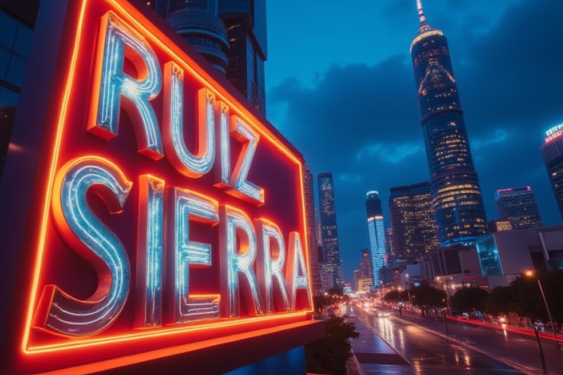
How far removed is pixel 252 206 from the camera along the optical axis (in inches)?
419

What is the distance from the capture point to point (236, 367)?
723cm

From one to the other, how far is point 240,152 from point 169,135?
11.4ft

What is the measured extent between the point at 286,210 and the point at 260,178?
2.29 m

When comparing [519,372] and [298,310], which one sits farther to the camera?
[519,372]

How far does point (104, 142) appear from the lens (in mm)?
5694

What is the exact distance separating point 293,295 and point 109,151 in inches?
324

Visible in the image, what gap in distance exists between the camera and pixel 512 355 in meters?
42.6

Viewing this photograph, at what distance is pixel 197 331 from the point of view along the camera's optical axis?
22.6ft

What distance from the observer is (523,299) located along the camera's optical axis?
53045 mm

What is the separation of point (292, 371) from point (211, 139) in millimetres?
9190

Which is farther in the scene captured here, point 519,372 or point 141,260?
point 519,372

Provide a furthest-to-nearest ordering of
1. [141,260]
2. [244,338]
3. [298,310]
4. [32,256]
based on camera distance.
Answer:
[298,310] > [244,338] > [141,260] > [32,256]

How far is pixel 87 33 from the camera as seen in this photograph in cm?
574

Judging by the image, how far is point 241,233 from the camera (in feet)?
30.5

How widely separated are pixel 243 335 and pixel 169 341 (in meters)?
2.47

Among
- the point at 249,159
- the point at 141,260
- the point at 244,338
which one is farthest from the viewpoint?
the point at 249,159

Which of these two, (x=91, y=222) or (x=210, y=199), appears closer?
(x=91, y=222)

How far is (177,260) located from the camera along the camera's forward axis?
6447 millimetres

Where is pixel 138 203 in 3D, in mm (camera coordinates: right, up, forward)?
(-2747, -302, 6117)

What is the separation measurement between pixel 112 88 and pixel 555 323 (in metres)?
70.7

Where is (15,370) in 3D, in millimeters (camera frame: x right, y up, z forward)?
(-3347, -2293, 3929)

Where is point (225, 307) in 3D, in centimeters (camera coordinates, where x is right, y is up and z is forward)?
(-141, -295, 793)
